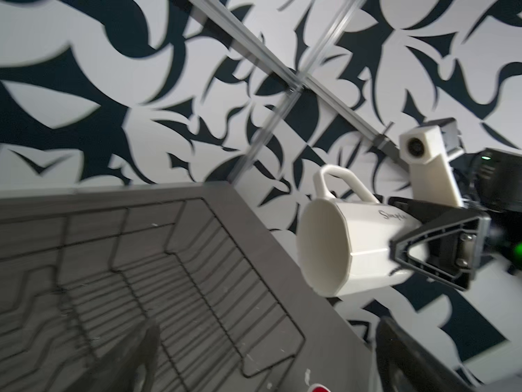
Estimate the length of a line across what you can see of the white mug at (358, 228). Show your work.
Actual size ~ 10.9 cm
Endpoints: (347, 294), (366, 187)
Size in pixels = sqrt((366 - 347)**2 + (294 - 187)**2) = 109 px
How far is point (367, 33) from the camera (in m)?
0.711
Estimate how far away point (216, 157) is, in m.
0.797
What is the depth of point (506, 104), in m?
0.577
